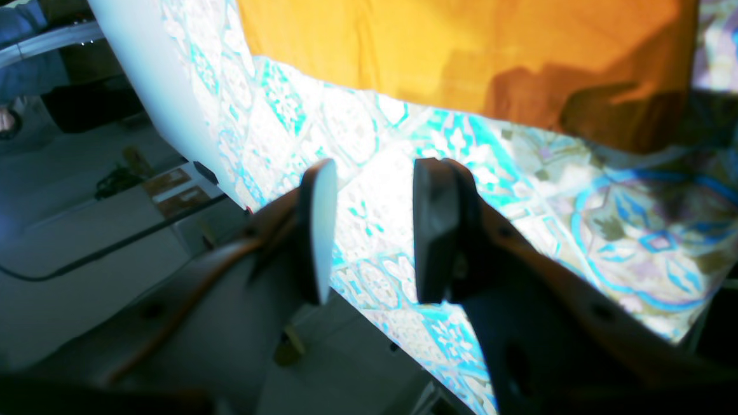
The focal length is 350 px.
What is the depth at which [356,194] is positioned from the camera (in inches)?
16.07

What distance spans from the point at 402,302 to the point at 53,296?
3.057m

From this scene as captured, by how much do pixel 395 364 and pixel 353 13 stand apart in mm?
2258

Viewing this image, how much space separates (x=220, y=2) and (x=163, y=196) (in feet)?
9.071

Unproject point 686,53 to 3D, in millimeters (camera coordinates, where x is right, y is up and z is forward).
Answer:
(124, 60, 126)

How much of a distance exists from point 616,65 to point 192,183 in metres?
3.084

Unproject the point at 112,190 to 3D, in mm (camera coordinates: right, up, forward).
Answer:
(-2097, 137, 2919)

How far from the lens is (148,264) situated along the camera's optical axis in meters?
2.622

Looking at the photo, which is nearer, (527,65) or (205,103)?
(527,65)

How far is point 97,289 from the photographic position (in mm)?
2519

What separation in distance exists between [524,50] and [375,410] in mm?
2294

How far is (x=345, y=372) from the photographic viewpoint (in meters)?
2.160

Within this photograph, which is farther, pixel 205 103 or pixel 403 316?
pixel 205 103

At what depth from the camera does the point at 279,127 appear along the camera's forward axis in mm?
474

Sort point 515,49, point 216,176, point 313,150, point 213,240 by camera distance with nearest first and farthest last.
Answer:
point 515,49
point 313,150
point 216,176
point 213,240

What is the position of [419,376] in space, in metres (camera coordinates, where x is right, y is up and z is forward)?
(0.321, -1.068, 2.174)

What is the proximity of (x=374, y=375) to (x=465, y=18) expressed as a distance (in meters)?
2.280

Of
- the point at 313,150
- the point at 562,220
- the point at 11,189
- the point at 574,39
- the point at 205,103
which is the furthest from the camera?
the point at 11,189

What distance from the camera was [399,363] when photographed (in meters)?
2.200

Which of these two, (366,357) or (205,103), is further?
(366,357)

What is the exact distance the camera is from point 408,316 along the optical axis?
46.6cm

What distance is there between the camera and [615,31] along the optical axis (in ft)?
0.458

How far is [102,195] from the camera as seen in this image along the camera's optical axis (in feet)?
9.506
